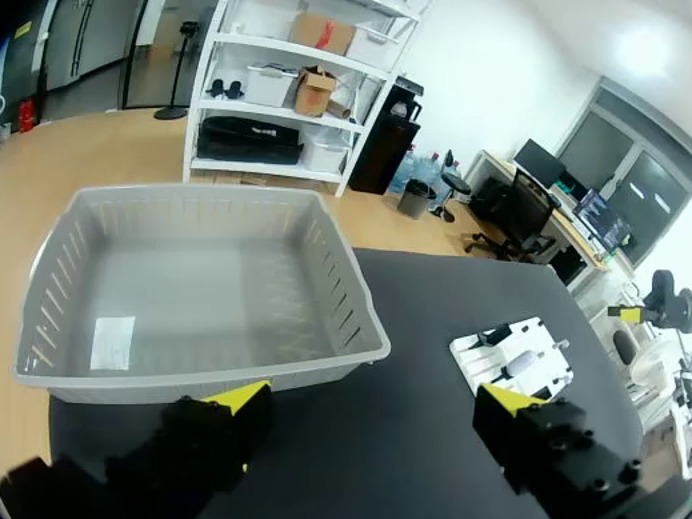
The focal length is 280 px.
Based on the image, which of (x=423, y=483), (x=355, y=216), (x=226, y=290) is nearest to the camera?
(x=423, y=483)

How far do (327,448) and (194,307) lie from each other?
0.197 meters

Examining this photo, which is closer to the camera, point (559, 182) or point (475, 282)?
point (475, 282)

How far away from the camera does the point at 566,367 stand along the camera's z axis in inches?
15.85

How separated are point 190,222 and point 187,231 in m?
0.013

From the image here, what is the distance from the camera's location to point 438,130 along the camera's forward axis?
2.320 m

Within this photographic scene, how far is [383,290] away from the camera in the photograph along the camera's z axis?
39.4 centimetres

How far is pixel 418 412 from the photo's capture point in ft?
0.872

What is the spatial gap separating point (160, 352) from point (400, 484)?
0.262m

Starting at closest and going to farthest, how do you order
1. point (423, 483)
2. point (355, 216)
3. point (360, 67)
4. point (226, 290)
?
1. point (423, 483)
2. point (226, 290)
3. point (360, 67)
4. point (355, 216)

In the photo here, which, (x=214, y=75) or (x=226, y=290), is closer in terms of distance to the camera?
(x=226, y=290)

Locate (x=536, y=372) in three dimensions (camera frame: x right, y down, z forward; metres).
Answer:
(0.319, 0.187, 0.364)

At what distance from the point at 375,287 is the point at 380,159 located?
1.964 meters

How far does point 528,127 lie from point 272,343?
339.3 cm

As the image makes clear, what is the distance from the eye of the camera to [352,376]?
276mm

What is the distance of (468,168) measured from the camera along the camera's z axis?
2.748 meters

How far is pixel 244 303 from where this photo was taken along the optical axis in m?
0.301

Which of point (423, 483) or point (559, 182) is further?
point (559, 182)

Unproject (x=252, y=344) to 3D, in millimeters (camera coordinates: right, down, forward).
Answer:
(-97, 85, 267)

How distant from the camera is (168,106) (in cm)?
242.5

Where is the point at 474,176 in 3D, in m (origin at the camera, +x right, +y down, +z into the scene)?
(1.396, -0.949, 2.800)

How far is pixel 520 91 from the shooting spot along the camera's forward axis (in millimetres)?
2082

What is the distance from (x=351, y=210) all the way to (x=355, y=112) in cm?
78.1
